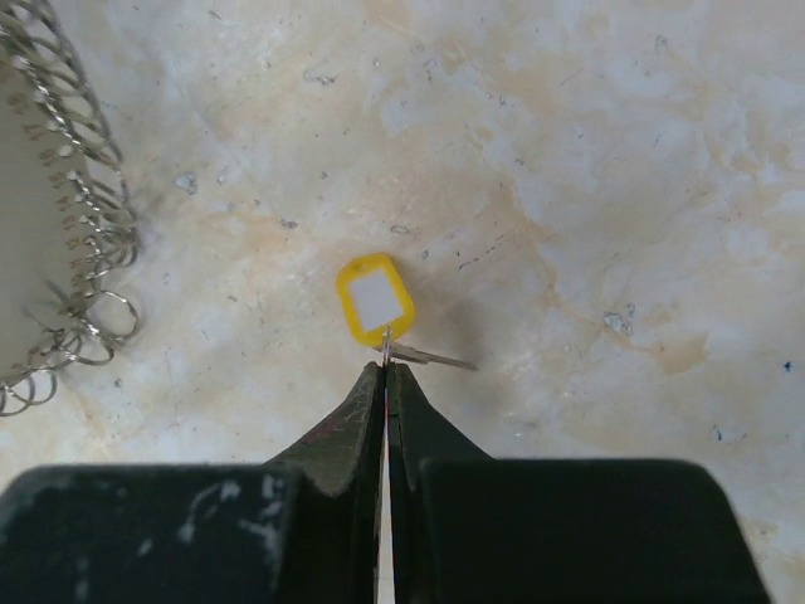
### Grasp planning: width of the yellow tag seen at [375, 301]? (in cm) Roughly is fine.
About 2 centimetres.

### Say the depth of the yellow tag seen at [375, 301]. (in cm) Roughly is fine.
Roughly 17 centimetres.

